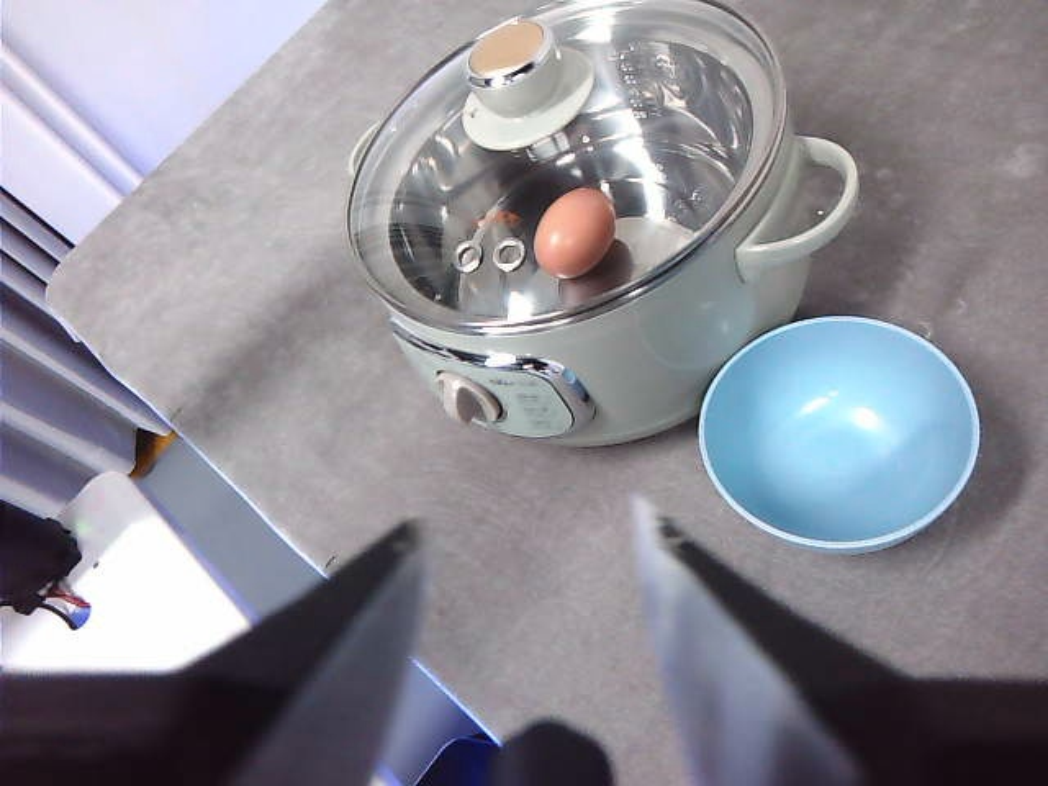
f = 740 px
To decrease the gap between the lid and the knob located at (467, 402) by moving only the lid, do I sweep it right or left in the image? left
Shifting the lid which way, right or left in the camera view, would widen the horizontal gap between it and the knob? right
